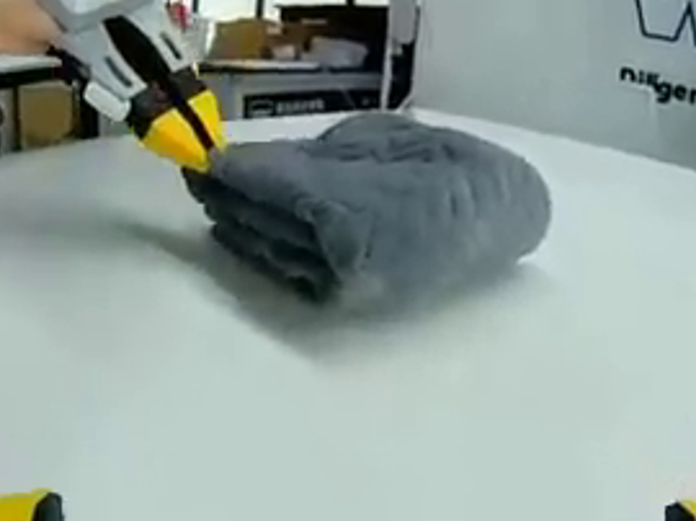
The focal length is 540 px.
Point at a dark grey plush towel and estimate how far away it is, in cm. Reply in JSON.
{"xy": [380, 210], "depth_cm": 28.5}
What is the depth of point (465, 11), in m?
2.592
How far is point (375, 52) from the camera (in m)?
2.785
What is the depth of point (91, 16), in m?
0.295
